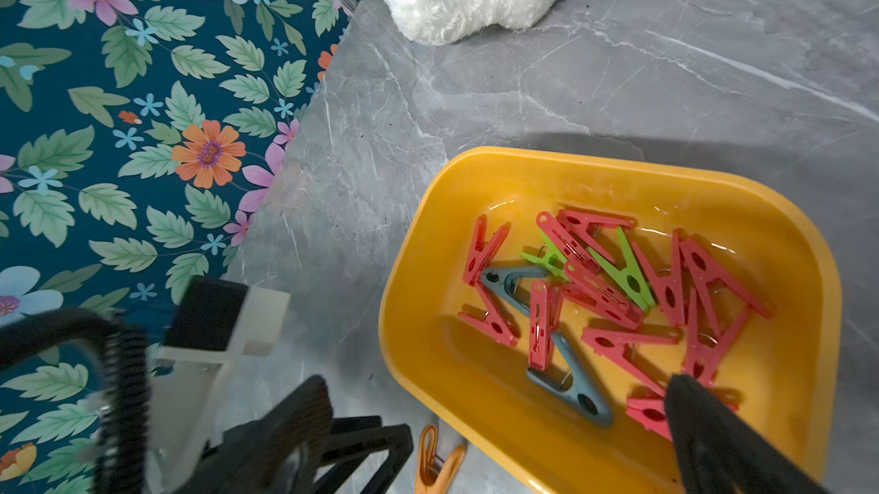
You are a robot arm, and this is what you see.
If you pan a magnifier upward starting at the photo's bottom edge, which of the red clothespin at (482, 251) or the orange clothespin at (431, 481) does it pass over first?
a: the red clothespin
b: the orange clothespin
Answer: b
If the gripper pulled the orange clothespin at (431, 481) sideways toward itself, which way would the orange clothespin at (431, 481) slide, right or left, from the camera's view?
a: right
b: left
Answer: a
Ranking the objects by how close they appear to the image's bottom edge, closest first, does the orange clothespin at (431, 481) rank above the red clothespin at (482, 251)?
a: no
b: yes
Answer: b
